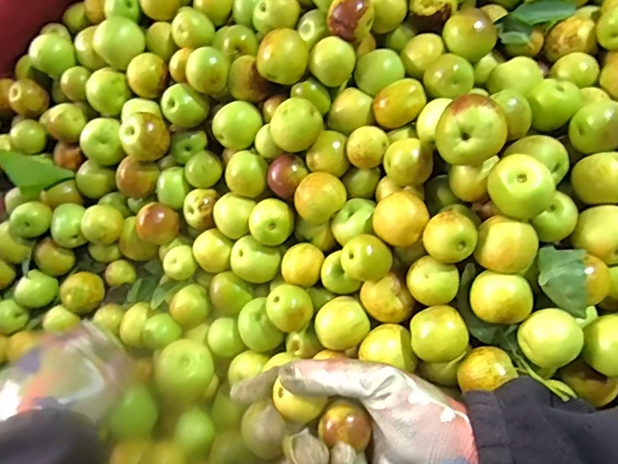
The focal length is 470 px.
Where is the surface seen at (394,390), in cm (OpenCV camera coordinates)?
(4.7, 8.8, 26.3)

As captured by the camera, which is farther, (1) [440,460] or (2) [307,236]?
(2) [307,236]

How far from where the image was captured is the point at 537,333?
0.301m

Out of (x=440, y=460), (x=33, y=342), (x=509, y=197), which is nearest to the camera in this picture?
(x=440, y=460)

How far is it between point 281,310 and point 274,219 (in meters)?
0.070

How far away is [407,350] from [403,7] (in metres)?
0.267

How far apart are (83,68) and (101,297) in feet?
0.731

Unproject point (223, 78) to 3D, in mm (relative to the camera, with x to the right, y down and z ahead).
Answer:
(-70, -126, 381)

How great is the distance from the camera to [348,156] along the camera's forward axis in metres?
0.360

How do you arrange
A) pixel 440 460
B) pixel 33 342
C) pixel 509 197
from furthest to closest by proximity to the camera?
1. pixel 33 342
2. pixel 509 197
3. pixel 440 460

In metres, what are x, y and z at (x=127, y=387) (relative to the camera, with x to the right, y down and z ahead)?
(-0.159, 0.136, 0.404)

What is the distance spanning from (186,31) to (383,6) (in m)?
0.171

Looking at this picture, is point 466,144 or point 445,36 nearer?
point 466,144

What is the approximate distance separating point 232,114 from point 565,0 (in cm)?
27.9

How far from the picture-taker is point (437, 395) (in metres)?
0.276

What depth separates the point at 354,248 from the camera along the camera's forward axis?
0.331 m

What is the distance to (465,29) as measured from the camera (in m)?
0.360

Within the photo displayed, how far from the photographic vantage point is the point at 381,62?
36.9 cm

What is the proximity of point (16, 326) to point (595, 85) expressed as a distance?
551 mm

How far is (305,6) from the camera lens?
0.407 metres

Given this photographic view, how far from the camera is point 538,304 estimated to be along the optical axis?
0.314 metres

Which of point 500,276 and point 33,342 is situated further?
point 33,342

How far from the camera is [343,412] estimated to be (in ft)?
0.910
